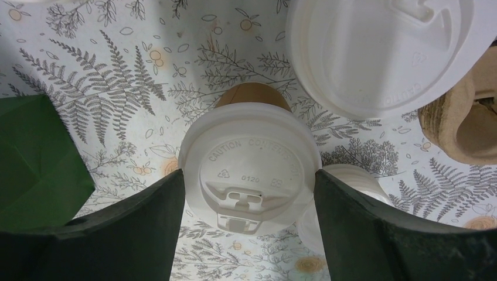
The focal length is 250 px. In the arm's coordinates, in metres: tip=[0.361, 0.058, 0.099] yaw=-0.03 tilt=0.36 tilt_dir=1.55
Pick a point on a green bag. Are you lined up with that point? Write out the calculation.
Green bag: at (47, 187)
Going straight down, the gripper lands at: (249, 174)
Error right in the picture: about -0.174 m
Error up in the picture: about -0.047 m
Picture right, in the arm's axes = (cos(yaw), sin(yaw)) = (cos(-0.03), sin(-0.03)) = (1.000, -0.030)
Picture up, in the arm's axes = (-sin(yaw), cos(yaw)) = (0.030, 1.000)
Move = error right * picture right + error up * picture up = -0.174 * (1.000, -0.030) + (-0.047) * (0.030, 1.000) = (-0.175, -0.042) m
Target = tip + move = (0.361, 0.058) + (-0.175, -0.042) = (0.186, 0.016) m
Distance to move = sqrt((-0.175)^2 + (-0.042)^2) = 0.180 m
Lined up (within 0.02 m)? 0.180 >= 0.02, so no
